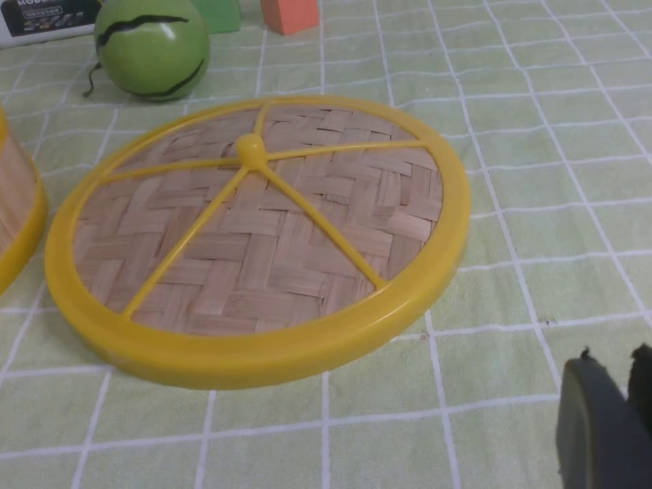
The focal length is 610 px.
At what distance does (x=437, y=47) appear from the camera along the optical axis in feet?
1.580

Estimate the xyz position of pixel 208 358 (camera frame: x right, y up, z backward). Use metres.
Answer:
(-0.049, -0.047, -0.259)

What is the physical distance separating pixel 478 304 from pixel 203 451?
13.6cm

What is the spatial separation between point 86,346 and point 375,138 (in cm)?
18.5

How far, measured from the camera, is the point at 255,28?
54.7 cm

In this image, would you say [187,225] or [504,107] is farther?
[504,107]

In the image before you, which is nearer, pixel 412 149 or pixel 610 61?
pixel 412 149

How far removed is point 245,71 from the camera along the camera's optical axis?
1.604 ft

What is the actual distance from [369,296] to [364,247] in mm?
28

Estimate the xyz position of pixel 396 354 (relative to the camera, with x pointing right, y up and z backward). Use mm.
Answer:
(31, -48, -268)

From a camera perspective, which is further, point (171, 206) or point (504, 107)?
point (504, 107)

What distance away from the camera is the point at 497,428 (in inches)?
9.25

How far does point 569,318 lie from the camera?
270 mm

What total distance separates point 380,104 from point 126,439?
24.8 cm

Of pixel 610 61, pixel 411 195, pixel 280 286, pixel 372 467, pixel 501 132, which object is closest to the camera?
pixel 372 467

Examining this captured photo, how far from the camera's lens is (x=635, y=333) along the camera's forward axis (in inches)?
10.19

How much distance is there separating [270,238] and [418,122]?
0.136m

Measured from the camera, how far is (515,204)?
0.331 m

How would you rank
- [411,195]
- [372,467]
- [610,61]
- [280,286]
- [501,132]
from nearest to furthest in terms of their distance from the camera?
1. [372,467]
2. [280,286]
3. [411,195]
4. [501,132]
5. [610,61]

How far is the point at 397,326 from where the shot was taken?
27.0 cm

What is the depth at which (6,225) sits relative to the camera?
334 millimetres

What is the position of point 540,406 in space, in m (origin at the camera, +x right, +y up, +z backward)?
(0.086, -0.065, -0.239)

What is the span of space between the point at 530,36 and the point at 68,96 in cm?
35.7
